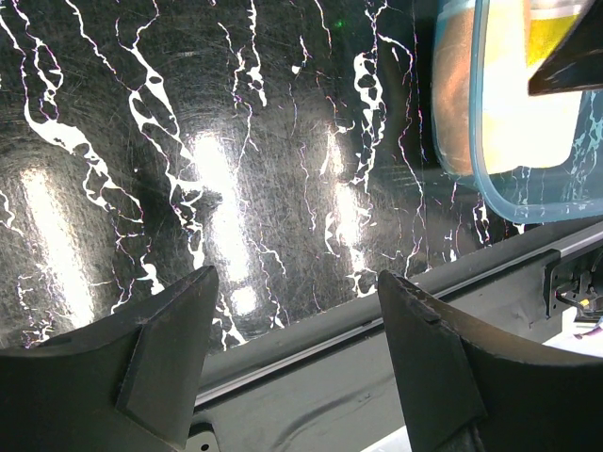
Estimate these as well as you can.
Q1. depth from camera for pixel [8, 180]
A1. It's roughly 0.206 meters from the lens.

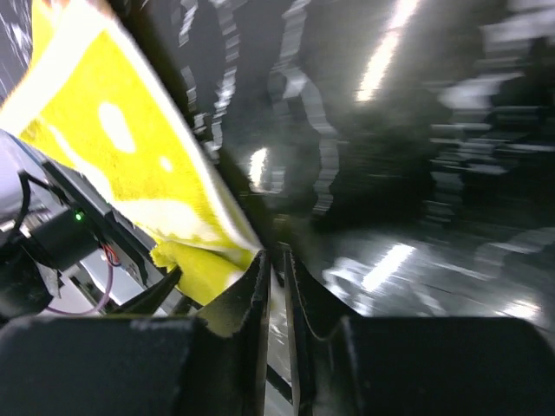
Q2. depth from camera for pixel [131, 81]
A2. It's roughly 0.156 meters from the lens.

